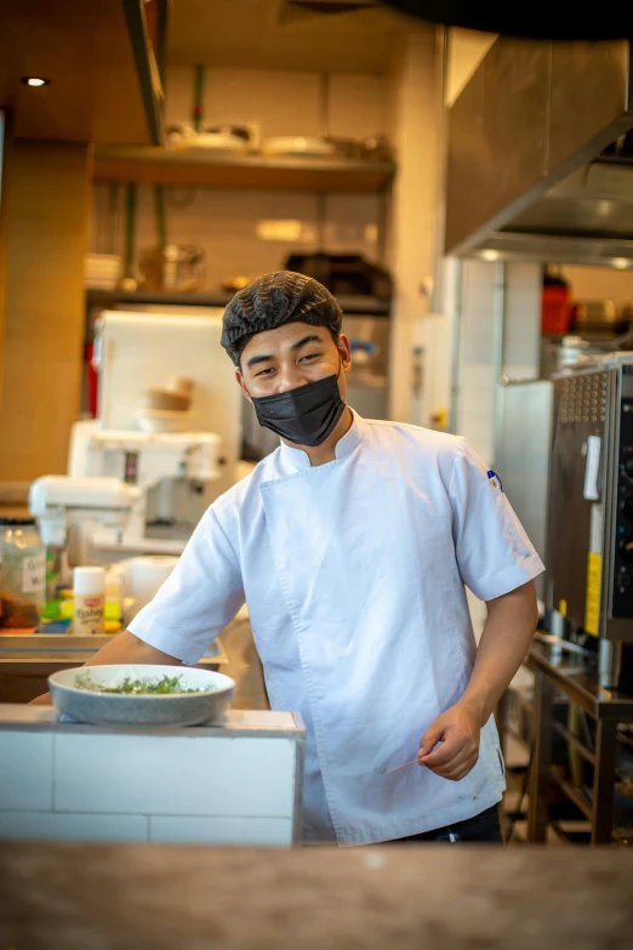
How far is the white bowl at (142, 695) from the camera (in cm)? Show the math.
Edges: (49, 692), (232, 697)
Physical span ≈ 18.4 cm
Span in pixels = sqrt((232 - 49)^2 + (697 - 692)^2) = 183 px
Focal length ≈ 1020 px
Depth = focal length * physical span / span in pixels = 1020 * 18.4 / 183 = 102.6 cm
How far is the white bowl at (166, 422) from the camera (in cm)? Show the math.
Edges: (136, 420), (190, 422)
Physical span ≈ 17.9 cm
Span in pixels = sqrt((190 - 136)^2 + (422 - 420)^2) = 54 px
Depth = focal length * physical span / span in pixels = 1020 * 17.9 / 54 = 338.1 cm
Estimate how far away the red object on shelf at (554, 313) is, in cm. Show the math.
Edges: (557, 284), (555, 336)
Physical span ≈ 25.2 cm
Span in pixels = sqrt((557 - 555)^2 + (336 - 284)^2) = 52 px
Depth = focal length * physical span / span in pixels = 1020 * 25.2 / 52 = 494.3 cm
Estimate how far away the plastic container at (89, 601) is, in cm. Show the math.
Edges: (89, 566), (88, 635)
Physical span ≈ 14.6 cm
Span in pixels = sqrt((89 - 88)^2 + (635 - 566)^2) = 69 px
Depth = focal length * physical span / span in pixels = 1020 * 14.6 / 69 = 215.8 cm
